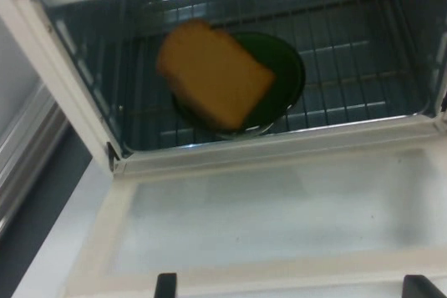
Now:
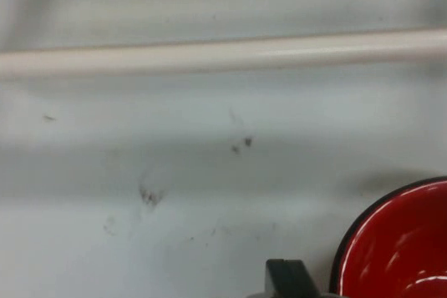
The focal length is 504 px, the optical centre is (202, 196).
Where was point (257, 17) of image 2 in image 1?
[270, 240]
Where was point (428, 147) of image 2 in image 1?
out of view
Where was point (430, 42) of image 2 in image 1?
out of view
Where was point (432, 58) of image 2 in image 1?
out of view
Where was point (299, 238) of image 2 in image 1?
out of view
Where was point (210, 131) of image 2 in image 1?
out of view
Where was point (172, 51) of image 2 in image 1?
out of view
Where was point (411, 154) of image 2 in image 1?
out of view
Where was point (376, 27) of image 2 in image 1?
[359, 246]
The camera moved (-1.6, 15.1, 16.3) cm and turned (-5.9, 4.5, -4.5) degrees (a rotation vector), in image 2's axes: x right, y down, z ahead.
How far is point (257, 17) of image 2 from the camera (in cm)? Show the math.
In image 1: (270, 240)
Lens distortion: small
With the camera's turn undone = (270, 240) rotated by (5.9, -4.5, 4.5) degrees = (228, 191)
Parallax in y = 191 - 17 = 174 px
Pixels from centre = 191 - 196 = -5 px
Depth = (focal length · move down - pixels from centre · move ahead) / parallax = (504 · 15.1 - (-5) · 16.3) / 174 = (7610.4 - (-81.5)) / 174 = 7691.9 / 174 = 44.2 cm
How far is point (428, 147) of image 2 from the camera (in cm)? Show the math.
In image 1: out of view, so can't triangulate
Depth by eye ≈ 36.9 cm
